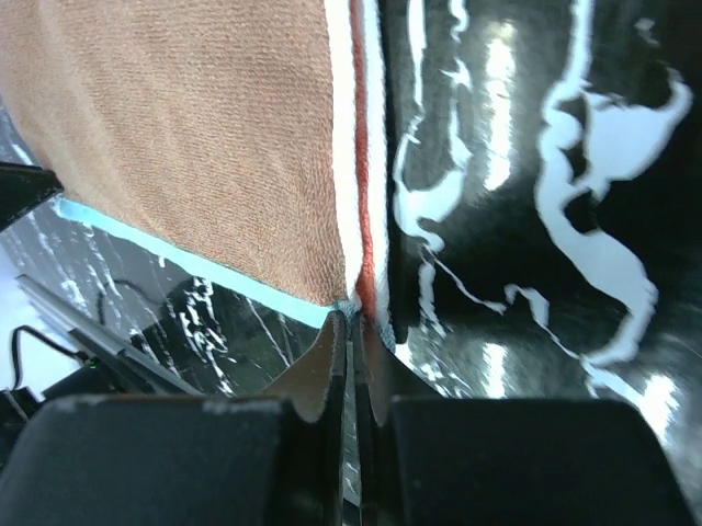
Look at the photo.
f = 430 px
1. How far is the spot at (336, 399) from me, looking through this camera? Measure in inches. Just the number.
3.1
2. Camera distance of the spot at (349, 173)? Measure in inches. Just the number.
4.7
3. Which is the far one, the spot at (593, 16) or the spot at (355, 145)?
spot at (355, 145)
4. Distance of the spot at (502, 377) from the lens? Measure in inches. Just the number.
5.0
